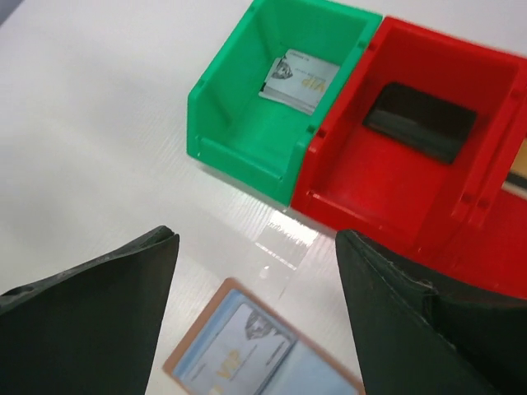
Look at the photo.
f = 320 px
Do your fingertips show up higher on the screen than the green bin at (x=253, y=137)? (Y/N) N.
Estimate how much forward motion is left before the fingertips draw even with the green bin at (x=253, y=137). Along where the gripper points, the separation between its tips and the green bin at (x=253, y=137) is 18 centimeters.
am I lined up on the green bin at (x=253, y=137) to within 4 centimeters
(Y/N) N.
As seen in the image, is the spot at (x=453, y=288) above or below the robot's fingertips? The spot at (x=453, y=288) appears below the robot's fingertips in the image.
